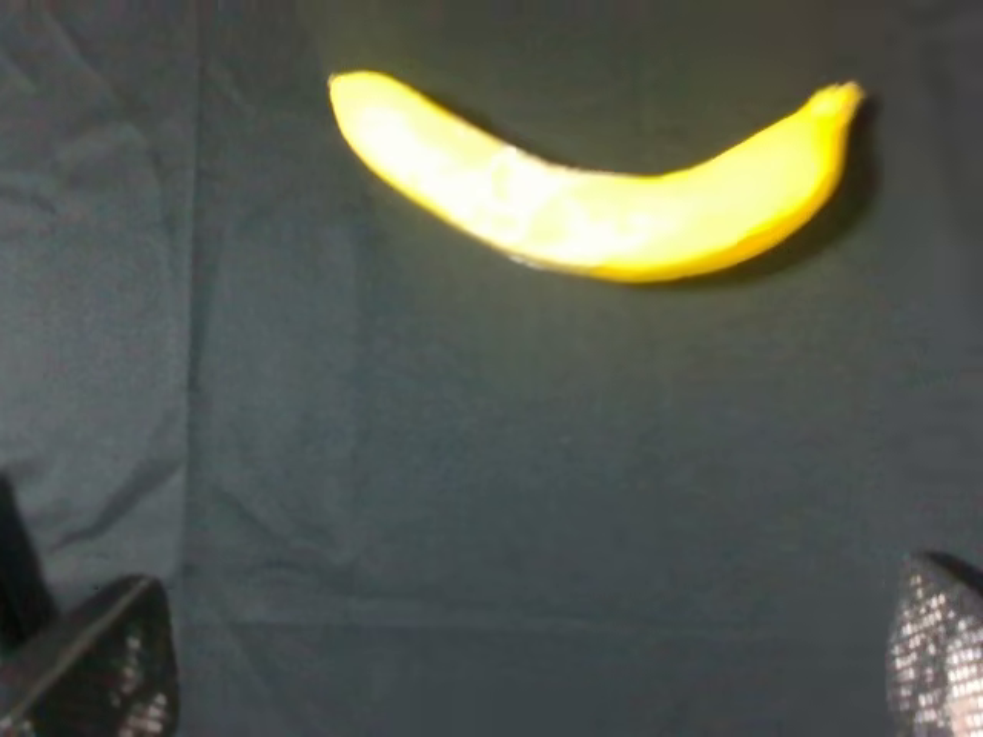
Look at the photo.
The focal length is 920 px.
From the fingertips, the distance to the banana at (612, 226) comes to 20.5 cm.
